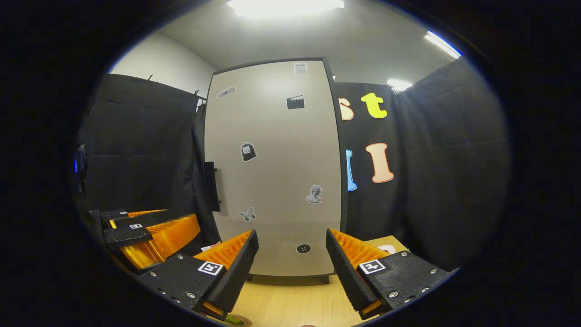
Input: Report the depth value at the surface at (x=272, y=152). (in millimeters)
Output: 334 millimeters
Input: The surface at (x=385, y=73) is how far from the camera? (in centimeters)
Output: 139.6 centimeters
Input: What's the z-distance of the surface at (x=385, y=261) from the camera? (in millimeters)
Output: 62 millimeters
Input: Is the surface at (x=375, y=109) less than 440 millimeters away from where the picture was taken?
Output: nope
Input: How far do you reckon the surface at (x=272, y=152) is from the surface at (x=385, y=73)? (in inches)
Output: 94.5 inches
